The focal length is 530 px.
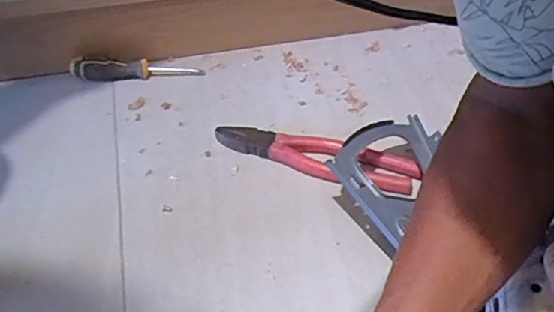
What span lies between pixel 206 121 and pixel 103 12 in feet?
0.631

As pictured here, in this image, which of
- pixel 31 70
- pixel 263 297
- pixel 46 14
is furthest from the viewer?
pixel 31 70

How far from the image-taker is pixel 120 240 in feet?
1.646

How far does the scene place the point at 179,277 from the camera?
467 mm

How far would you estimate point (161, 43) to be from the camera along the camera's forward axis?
73.7 cm

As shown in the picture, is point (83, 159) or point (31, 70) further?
point (31, 70)

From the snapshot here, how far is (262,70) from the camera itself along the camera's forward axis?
72.4 cm

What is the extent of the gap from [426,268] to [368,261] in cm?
14.5

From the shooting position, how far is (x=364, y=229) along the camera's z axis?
505mm

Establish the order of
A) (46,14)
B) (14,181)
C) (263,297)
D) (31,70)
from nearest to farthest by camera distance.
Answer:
1. (263,297)
2. (14,181)
3. (46,14)
4. (31,70)

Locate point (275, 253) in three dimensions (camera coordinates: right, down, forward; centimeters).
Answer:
(-0.2, 8.9, 48.7)

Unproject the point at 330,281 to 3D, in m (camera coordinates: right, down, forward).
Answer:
(0.047, 0.111, 0.467)

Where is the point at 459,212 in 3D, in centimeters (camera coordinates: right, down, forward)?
(11.9, 3.7, 34.6)

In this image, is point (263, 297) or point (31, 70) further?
point (31, 70)

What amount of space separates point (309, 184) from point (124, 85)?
298 mm

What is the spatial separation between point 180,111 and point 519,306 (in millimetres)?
428

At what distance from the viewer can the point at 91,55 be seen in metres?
0.709

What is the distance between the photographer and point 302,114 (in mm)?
649

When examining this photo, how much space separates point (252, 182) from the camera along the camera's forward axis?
1.834ft

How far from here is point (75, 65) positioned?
68.9 centimetres

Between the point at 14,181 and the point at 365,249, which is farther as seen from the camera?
the point at 14,181

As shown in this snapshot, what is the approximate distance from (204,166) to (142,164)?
0.223 feet

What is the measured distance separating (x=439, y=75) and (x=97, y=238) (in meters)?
0.475
